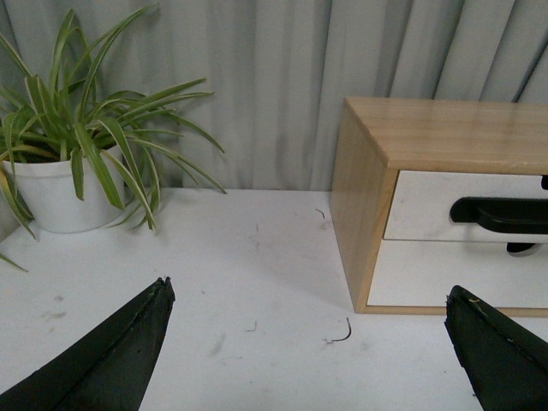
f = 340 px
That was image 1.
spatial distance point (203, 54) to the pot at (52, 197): 32.3 cm.
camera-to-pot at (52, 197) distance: 49.9 cm.
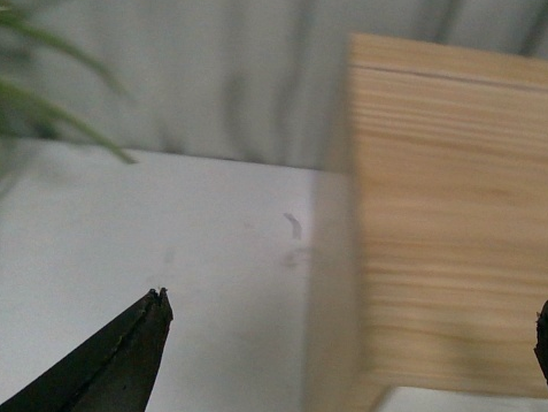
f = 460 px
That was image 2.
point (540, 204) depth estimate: 21.9 cm.
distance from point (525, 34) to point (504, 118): 16.4 cm.
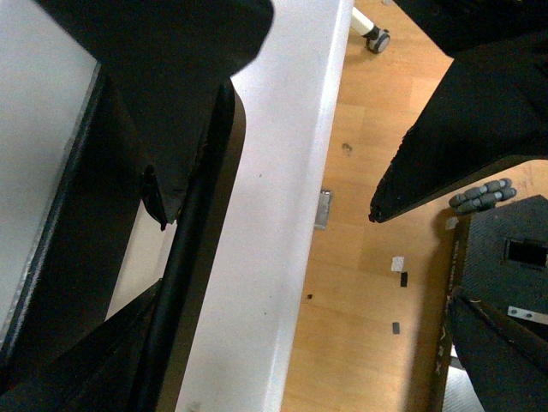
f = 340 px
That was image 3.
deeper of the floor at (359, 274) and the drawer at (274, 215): The floor.
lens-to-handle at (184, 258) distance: 8.8 cm.
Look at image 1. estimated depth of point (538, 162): 32.0 cm.
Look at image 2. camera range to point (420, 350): 16.2 cm.
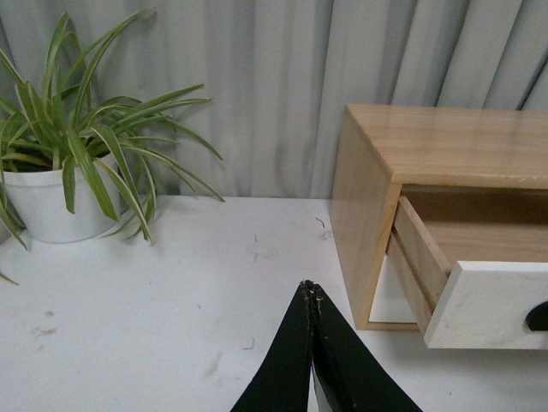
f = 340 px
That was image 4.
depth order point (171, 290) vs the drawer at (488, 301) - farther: Point (171, 290).
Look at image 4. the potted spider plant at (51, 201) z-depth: 48.0 cm.
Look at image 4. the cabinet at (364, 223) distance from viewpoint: 39.3 cm.
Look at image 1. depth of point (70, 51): 55.2 cm.
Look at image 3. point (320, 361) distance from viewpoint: 89.5 cm.
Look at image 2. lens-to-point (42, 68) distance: 44.6 cm.
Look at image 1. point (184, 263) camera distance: 50.4 cm.
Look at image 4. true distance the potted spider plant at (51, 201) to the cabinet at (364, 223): 42.9 cm.
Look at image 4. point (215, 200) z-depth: 68.3 cm.
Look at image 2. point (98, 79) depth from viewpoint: 45.7 cm.
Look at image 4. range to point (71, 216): 50.6 cm.
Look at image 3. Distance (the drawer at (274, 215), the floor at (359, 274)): 72.6 cm.
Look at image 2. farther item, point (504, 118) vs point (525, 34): Point (525, 34).
